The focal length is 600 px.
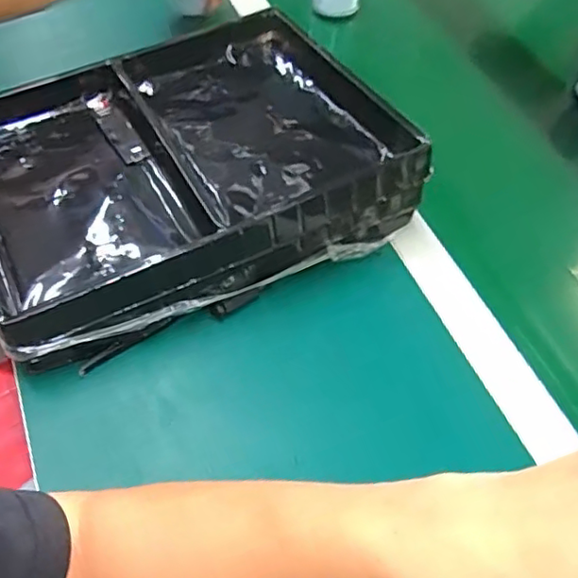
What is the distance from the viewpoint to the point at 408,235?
0.58 metres

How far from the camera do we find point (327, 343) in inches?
20.54

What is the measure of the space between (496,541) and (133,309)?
32.8 centimetres

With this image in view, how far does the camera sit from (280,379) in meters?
0.51

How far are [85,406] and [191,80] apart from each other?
1.241 feet

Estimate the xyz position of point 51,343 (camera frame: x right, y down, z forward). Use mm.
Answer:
(-181, 41, 432)

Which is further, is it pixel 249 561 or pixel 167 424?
pixel 167 424

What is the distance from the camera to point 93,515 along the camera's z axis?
304 mm

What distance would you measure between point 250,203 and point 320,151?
87mm

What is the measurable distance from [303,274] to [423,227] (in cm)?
12.9

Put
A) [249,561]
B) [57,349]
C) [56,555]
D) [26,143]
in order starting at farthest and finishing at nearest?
[26,143], [57,349], [56,555], [249,561]

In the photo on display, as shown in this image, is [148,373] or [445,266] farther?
[445,266]

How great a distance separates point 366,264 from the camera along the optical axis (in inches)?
21.72

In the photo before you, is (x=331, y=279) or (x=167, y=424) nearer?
(x=167, y=424)

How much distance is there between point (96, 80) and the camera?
60.2 cm

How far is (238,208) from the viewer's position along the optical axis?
0.52 metres

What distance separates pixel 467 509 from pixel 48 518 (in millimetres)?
204

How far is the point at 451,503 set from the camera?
0.21 m

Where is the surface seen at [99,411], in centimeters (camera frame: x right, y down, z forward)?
(-15.1, 9.7, 45.0)

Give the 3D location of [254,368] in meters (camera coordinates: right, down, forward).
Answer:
(-0.030, 0.068, 0.502)

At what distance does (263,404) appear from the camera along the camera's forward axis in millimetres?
495

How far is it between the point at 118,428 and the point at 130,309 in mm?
96

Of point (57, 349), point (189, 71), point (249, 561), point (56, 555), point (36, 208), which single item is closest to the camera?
point (249, 561)
